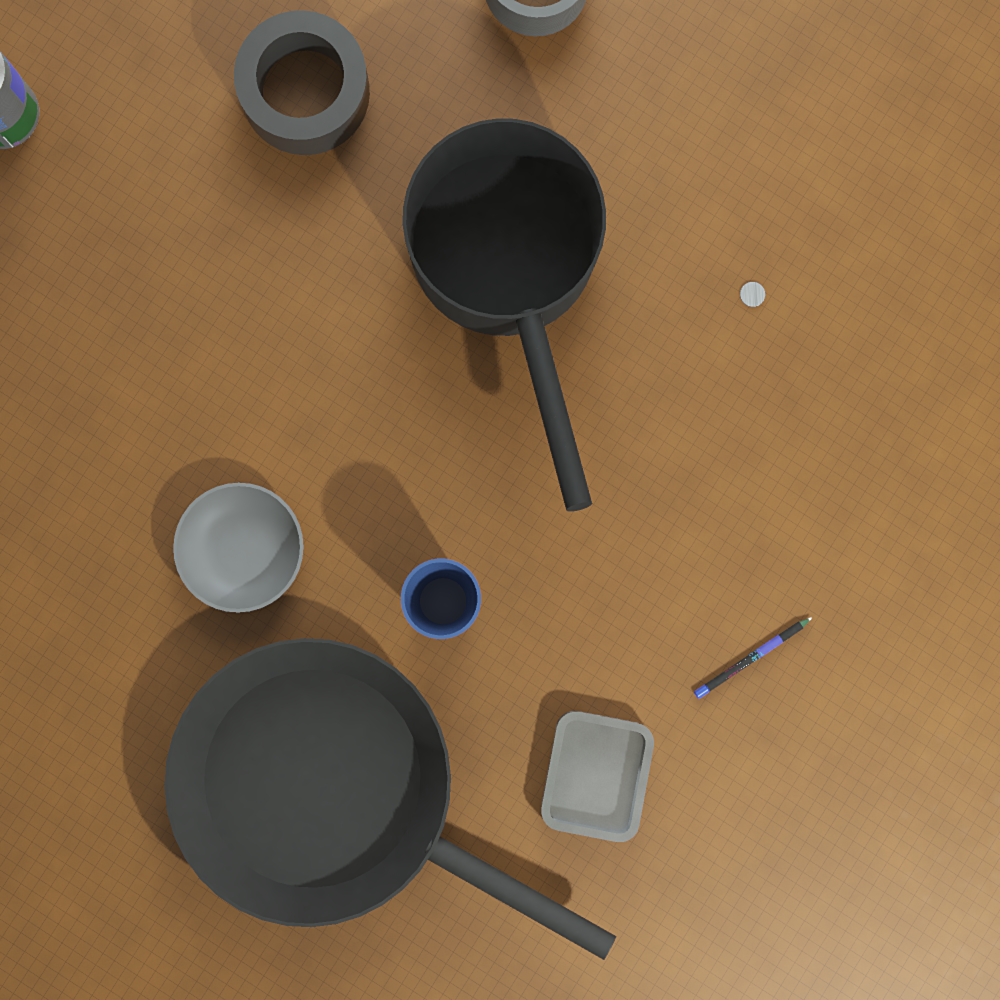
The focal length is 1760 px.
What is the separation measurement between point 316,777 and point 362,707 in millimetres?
72

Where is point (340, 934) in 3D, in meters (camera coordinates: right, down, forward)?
(-0.137, 0.373, 1.510)

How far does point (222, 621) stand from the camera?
1531 mm

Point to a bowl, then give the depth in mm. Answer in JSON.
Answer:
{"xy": [238, 547], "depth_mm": 1532}

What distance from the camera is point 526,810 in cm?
152.0

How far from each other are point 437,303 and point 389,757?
1.292 ft

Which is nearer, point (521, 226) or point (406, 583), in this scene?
point (406, 583)

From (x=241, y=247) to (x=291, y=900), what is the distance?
1.866 feet

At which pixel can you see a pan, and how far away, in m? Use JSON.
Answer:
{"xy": [324, 791], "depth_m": 1.516}

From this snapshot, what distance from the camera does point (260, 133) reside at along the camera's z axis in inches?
60.89

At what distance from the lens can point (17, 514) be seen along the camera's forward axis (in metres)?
1.536

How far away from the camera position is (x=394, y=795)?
4.974 ft

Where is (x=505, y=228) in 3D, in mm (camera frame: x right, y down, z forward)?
(5, -240, 1558)

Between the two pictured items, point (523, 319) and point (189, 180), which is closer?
point (523, 319)

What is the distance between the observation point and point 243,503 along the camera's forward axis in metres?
1.531

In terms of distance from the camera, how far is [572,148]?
4.827ft

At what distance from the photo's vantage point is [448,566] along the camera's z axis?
4.805 ft

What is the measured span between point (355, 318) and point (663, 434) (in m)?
0.290
